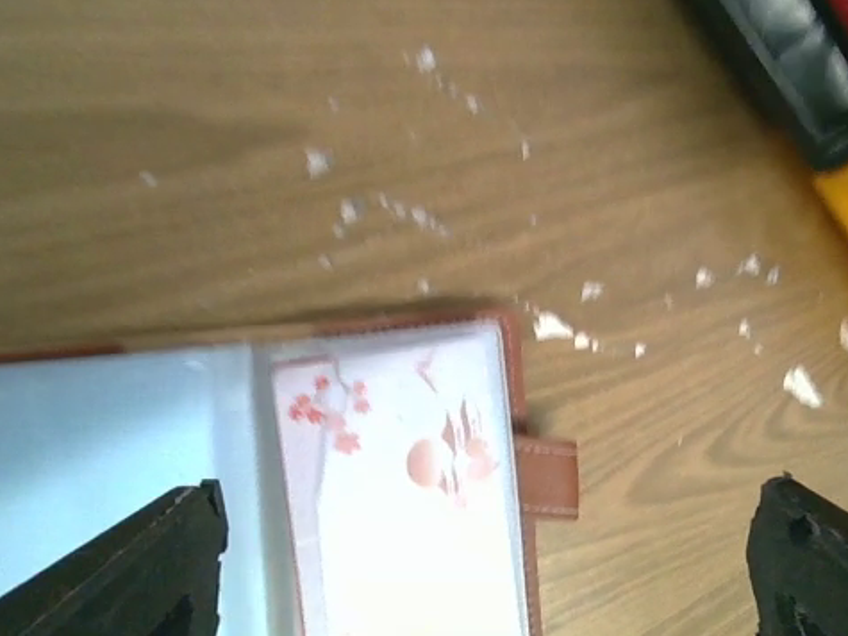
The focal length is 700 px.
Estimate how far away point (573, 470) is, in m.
0.195
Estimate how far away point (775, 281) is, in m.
0.262
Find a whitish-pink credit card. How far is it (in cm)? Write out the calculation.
Location: (402, 501)
Endpoints: (291, 528), (517, 501)
Size in pixels = sqrt((517 - 291)^2 + (528 - 501)^2) = 228 px
True size ≈ 5.8 cm
Depth = focal length * true size / size in pixels = 700 * 5.8 / 228 = 17.8 cm
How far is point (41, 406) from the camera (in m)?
0.140
